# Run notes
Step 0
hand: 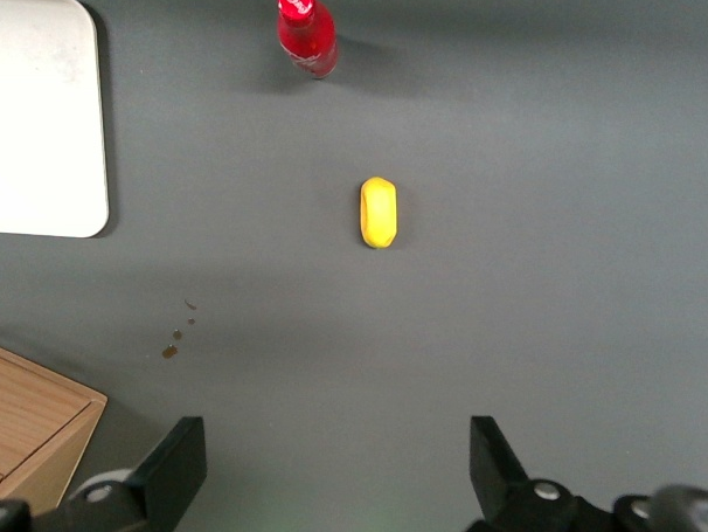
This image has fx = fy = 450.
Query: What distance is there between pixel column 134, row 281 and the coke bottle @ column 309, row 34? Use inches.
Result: around 14.9 in
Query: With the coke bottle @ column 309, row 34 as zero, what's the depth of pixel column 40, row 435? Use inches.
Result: around 5.1 in
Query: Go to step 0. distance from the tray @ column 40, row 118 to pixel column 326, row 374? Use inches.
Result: around 18.3 in
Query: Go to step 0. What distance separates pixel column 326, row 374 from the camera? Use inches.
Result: around 23.8 in
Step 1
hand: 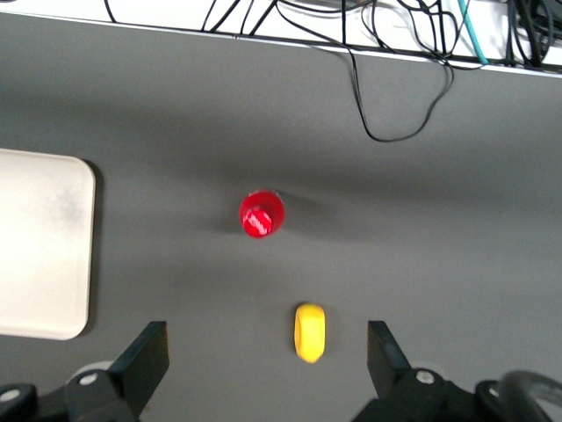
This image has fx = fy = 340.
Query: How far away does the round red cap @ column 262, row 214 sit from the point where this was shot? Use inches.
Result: around 12.2 in
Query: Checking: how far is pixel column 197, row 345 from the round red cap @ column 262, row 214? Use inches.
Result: around 11.9 in
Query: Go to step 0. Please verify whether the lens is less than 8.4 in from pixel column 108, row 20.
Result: no
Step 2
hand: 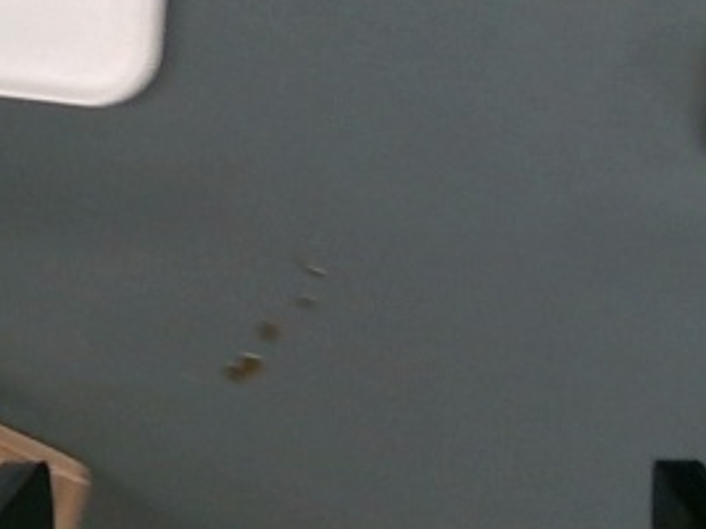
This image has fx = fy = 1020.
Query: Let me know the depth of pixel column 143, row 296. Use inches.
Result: around 22.6 in
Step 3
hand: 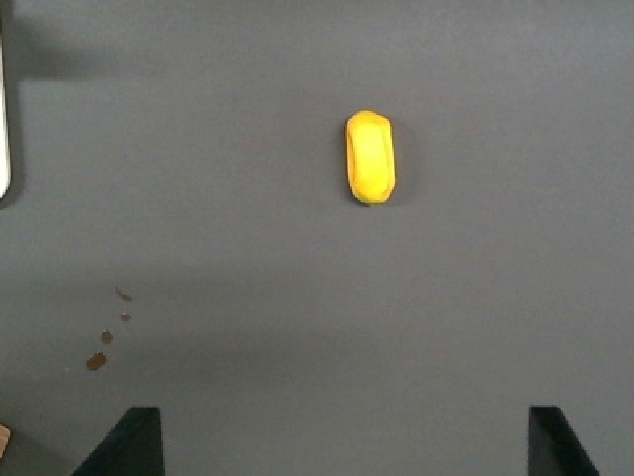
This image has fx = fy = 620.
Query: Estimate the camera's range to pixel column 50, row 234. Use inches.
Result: around 23.8 in
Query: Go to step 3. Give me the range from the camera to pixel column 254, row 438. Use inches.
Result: around 25.2 in
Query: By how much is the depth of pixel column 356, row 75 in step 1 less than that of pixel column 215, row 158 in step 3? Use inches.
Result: 4.1 in
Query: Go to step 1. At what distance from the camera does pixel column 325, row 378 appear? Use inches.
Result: around 20.4 in
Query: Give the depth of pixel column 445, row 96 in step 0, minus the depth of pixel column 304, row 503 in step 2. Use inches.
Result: -4.5 in
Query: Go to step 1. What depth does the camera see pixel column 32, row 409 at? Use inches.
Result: around 3.6 in
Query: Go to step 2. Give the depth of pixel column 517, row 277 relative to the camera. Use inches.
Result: around 23.0 in
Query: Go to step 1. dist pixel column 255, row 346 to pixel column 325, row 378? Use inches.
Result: around 4.7 in
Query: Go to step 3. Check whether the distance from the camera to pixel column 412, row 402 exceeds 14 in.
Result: yes
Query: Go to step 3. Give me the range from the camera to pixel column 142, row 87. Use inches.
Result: around 22.5 in
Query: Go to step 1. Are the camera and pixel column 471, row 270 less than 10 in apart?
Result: no
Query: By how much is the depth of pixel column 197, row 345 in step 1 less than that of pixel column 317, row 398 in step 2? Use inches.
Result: 4.0 in
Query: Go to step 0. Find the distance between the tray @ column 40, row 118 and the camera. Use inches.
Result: around 20.8 in
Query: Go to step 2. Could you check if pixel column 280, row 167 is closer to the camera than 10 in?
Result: no
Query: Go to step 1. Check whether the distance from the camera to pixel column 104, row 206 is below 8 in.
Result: no
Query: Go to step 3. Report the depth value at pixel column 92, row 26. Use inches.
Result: around 22.1 in
